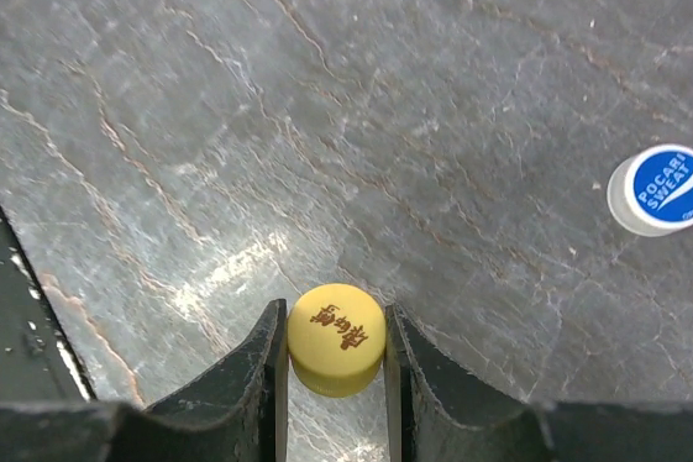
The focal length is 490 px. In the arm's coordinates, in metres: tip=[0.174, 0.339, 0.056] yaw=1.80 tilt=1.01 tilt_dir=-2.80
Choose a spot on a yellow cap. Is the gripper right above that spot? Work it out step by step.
Yellow cap: at (336, 320)
Going straight down, the gripper lands at: (339, 314)
Offset right in the image ~ 0.002 m
Offset up in the image ~ -0.001 m
Image right, in the arm's axes = (cos(yaw), sin(yaw)) = (cos(1.80), sin(1.80)) = (-0.227, 0.974)
Image up, in the arm's axes = (-sin(yaw), cos(yaw)) = (-0.974, -0.227)
Move = offset right * image right + offset up * image up = 0.002 * (-0.227, 0.974) + (-0.001) * (-0.974, -0.227) = (0.001, 0.002) m
Goal = tip + move = (0.174, 0.339) + (0.001, 0.002) = (0.175, 0.341) m
Length of the move = sqrt(0.001**2 + 0.002**2) = 0.002 m
Lined up (within 0.02 m)? 0.002 < 0.02, so yes
